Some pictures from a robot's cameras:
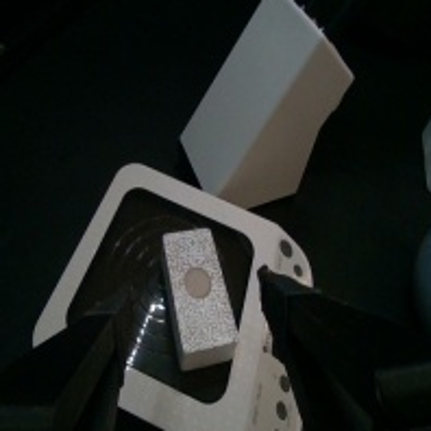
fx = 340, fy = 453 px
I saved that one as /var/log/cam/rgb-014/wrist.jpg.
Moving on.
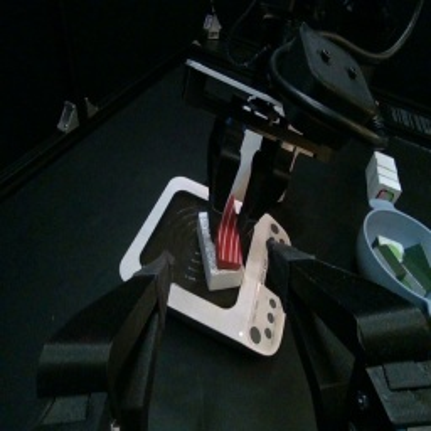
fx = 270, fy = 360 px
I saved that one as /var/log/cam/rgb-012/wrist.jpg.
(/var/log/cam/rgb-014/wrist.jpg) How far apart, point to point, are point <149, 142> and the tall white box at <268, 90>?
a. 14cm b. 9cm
a. 14cm
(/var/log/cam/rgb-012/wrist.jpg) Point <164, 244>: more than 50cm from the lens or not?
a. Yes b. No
b. No
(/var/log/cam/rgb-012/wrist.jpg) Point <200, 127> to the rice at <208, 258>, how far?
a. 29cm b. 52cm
a. 29cm
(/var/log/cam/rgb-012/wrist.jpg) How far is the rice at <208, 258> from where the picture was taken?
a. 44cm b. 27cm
b. 27cm
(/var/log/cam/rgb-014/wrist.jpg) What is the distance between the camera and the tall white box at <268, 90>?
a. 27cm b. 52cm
a. 27cm
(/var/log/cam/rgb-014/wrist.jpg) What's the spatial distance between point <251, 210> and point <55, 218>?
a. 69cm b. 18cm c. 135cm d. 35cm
b. 18cm
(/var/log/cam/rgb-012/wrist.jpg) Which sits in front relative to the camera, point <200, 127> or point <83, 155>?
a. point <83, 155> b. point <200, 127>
a. point <83, 155>
